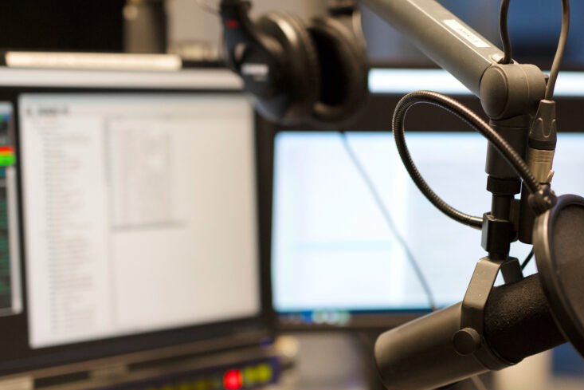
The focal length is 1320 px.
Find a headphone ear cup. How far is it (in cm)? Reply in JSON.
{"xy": [339, 68], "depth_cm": 134.5}
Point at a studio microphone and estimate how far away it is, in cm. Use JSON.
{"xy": [534, 310], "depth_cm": 97.3}
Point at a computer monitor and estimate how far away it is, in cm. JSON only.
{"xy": [448, 156], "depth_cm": 156.8}
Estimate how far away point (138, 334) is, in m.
1.440
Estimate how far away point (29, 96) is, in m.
1.350
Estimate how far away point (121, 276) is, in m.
1.424
